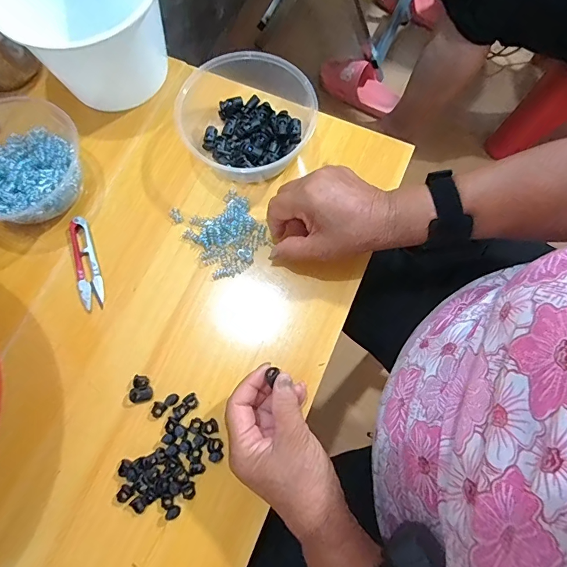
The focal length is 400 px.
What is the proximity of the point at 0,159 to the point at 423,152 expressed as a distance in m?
0.978

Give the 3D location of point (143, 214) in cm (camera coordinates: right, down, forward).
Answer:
(-15.4, -7.6, 44.0)

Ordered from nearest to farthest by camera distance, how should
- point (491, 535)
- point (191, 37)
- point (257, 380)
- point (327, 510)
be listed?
point (491, 535)
point (327, 510)
point (257, 380)
point (191, 37)

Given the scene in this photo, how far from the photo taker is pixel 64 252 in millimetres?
434

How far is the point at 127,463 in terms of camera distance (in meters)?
0.370

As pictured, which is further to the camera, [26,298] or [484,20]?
[484,20]

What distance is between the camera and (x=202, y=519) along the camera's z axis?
14.09 inches

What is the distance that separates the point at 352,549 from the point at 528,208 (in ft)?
0.944

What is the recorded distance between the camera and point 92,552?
0.350m

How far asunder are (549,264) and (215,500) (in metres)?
0.327

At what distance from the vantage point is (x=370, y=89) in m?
1.070

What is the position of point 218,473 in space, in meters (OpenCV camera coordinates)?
(-0.060, 0.174, 0.372)

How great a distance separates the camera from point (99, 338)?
405mm

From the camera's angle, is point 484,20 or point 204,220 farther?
point 484,20

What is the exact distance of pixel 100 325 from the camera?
409mm

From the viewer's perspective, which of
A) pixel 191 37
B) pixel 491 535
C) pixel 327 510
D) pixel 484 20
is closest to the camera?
pixel 491 535

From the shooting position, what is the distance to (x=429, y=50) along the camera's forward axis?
2.367 feet

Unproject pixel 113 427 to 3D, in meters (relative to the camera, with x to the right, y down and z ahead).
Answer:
(-0.161, 0.136, 0.382)

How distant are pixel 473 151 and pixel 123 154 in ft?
3.131

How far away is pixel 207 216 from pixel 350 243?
0.166m

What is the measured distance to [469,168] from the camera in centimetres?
97.1

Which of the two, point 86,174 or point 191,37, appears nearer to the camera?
point 86,174

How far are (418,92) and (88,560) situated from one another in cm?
94.8
